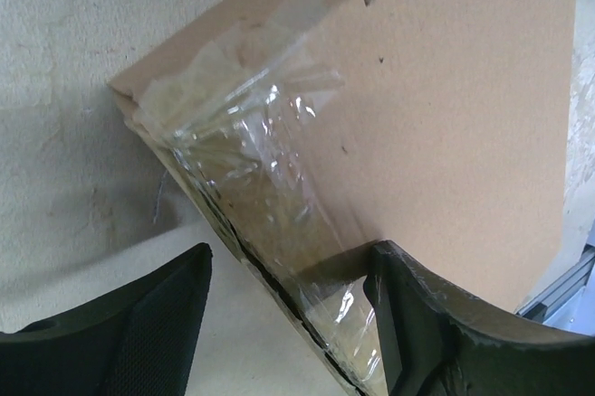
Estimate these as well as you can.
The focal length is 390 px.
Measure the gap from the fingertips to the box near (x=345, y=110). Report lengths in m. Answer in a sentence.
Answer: The fingertips are 0.056 meters from the box near (x=345, y=110).
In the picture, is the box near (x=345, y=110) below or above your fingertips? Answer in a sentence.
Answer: In the picture, the box near (x=345, y=110) is above the fingertips.
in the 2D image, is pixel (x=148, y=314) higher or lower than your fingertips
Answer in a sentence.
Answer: In the 2D image, pixel (x=148, y=314) appears lower than the fingertips.
